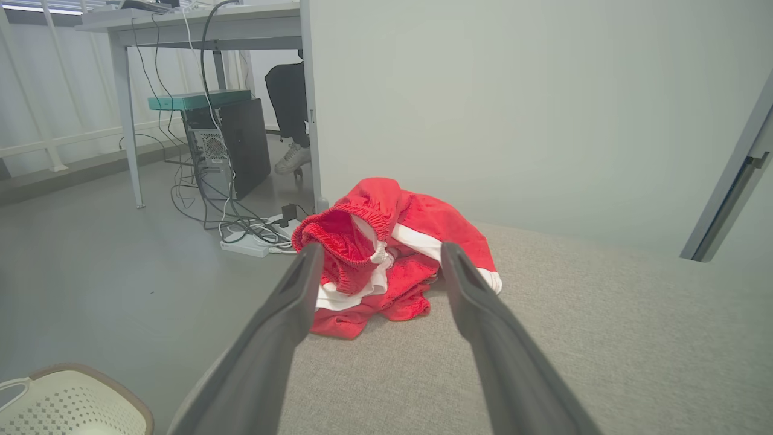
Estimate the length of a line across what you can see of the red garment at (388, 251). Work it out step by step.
True span ≈ 15.4 cm
Endpoints: (365, 179), (409, 318)
Span in the image = sqrt((409 - 365)^2 + (318 - 179)^2) = 146 px
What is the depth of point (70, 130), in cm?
177.7
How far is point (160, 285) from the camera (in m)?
0.961
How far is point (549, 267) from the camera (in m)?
0.392
